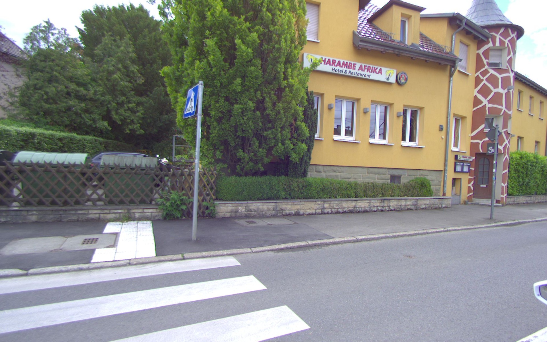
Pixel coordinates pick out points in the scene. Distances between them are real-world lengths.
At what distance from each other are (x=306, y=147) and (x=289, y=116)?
1522mm

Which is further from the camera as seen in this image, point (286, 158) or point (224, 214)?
point (286, 158)

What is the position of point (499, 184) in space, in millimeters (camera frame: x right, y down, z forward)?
(10894, 519, 13654)

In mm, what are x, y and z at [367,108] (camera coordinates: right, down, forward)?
(3576, -2403, 10930)

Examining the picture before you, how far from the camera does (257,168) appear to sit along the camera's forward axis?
329 inches

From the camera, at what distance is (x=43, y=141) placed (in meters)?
13.3

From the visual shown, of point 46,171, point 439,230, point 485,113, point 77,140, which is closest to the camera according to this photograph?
point 46,171

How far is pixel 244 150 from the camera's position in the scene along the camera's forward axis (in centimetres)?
802

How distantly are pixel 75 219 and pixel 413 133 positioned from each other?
483 inches

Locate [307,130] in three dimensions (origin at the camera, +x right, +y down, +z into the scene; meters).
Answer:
(1.02, -1.29, 8.95)

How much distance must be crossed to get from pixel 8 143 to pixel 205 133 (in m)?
9.72

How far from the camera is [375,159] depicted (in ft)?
36.9

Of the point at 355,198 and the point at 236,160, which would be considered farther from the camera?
the point at 355,198

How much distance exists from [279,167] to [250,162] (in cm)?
153

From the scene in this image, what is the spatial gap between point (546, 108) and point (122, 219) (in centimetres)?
3353

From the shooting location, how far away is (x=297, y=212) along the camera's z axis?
849 cm

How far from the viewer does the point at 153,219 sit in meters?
6.57

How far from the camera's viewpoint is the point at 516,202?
14.4m

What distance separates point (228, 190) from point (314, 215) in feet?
8.48

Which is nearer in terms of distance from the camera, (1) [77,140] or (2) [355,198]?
(2) [355,198]

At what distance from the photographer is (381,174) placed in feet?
37.5

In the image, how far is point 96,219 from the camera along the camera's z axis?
622cm

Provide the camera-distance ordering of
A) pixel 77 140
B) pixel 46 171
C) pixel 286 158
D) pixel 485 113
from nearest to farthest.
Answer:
pixel 46 171
pixel 286 158
pixel 485 113
pixel 77 140
